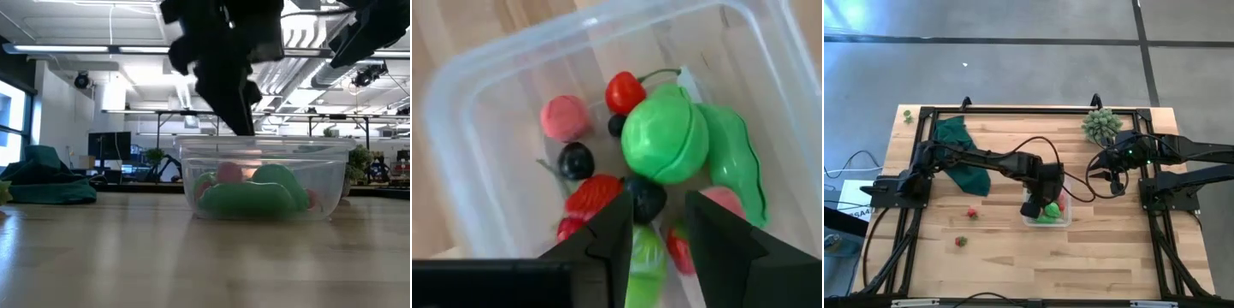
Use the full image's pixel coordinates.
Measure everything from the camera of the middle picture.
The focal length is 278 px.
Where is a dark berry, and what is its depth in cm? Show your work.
Location: (645, 199)
Edges: (641, 176), (654, 218)
Span in pixels = sqrt((654 - 641)^2 + (218 - 176)^2) = 44 px
Actual span: about 2.5 cm
Depth = focal length * actual span / span in pixels = 278 * 2.5 / 44 = 15.8 cm
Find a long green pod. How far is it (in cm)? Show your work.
Location: (735, 167)
Edges: (709, 169), (758, 160)
Span in pixels = sqrt((758 - 709)^2 + (169 - 160)^2) = 50 px
Actual span: about 3.0 cm
Depth = focal length * actual span / span in pixels = 278 * 3.0 / 50 = 16.7 cm
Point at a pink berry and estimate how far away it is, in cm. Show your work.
Location: (564, 116)
Edges: (540, 122), (590, 115)
Span in pixels = sqrt((590 - 540)^2 + (122 - 115)^2) = 50 px
Actual span: about 3.0 cm
Depth = focal length * actual span / span in pixels = 278 * 3.0 / 50 = 16.7 cm
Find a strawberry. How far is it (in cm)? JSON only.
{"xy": [592, 194], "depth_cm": 15.8}
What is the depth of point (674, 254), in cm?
15.9
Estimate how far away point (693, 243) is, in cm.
9.3
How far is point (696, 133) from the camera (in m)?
0.14
